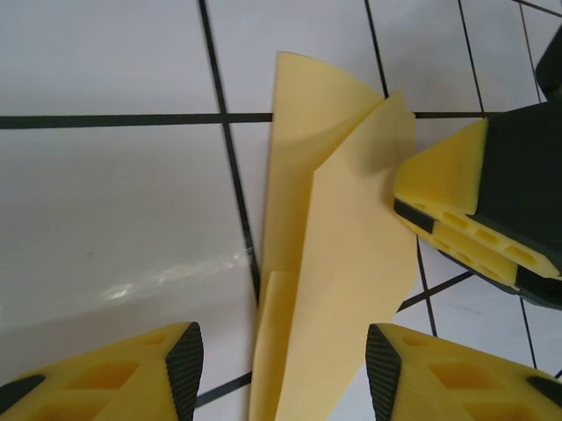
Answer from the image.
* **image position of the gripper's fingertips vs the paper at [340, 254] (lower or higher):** lower
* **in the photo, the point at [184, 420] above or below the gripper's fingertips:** below
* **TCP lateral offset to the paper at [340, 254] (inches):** 1.0 to the right
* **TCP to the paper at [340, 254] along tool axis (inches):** 2.6
